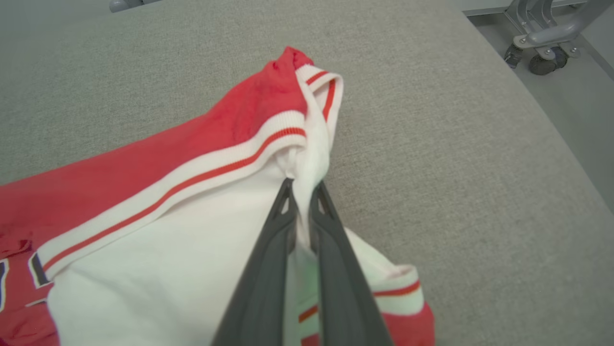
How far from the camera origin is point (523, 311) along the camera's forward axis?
0.415 ft

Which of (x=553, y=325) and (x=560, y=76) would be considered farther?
(x=560, y=76)

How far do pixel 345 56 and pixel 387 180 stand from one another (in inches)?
4.48

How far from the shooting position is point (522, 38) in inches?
22.76

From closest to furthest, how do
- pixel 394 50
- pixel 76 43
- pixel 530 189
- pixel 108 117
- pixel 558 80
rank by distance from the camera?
pixel 530 189
pixel 108 117
pixel 394 50
pixel 76 43
pixel 558 80

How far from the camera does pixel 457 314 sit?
127 millimetres

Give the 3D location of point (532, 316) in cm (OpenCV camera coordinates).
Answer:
(12.9, 8.4, 12.5)

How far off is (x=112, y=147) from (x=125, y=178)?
0.104 ft

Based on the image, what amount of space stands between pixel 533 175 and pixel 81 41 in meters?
0.411

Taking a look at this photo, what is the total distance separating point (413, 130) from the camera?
17.0cm

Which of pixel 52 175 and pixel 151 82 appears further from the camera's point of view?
pixel 151 82

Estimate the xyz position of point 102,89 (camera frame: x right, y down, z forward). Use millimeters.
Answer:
(-169, -66, 190)

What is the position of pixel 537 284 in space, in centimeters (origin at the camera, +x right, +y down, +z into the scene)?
(13.7, 6.8, 13.1)

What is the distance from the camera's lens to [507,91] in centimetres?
18.9

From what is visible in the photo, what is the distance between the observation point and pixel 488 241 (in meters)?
0.141

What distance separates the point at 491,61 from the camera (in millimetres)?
203

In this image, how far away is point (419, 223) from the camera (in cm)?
14.5

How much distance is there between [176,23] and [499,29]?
2.853 ft

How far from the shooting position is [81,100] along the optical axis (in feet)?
0.608

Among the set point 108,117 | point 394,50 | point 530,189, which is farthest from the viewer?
point 394,50

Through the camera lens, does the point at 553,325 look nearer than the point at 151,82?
Yes

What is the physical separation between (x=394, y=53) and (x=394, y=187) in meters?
0.123

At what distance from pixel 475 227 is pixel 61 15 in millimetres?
751
